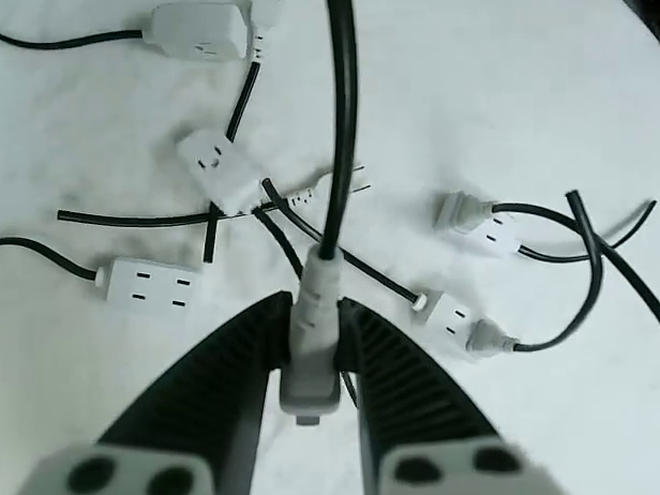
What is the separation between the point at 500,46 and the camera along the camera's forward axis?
33.8 centimetres

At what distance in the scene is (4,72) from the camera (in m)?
0.274

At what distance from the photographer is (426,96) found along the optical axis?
0.325 m

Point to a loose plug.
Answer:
(324, 189)

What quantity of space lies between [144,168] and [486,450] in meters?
0.260

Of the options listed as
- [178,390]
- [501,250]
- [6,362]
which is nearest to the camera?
[178,390]

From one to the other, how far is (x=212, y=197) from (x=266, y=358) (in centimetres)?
17.9

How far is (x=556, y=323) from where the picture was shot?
0.336m

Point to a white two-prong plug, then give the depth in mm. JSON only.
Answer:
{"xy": [308, 350], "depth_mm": 119}

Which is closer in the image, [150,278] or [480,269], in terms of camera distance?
[150,278]

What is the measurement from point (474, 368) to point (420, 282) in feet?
0.220

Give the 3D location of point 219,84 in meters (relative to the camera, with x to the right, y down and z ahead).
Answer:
(-0.068, -0.101, 0.298)

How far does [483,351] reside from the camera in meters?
0.292

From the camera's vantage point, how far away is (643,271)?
352 millimetres

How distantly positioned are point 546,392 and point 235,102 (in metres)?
0.280

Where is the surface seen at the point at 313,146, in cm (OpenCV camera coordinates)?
(-1.1, -6.4, 30.8)

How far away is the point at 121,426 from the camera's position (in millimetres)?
85

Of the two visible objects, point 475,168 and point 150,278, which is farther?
point 475,168

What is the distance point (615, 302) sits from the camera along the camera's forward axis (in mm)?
346
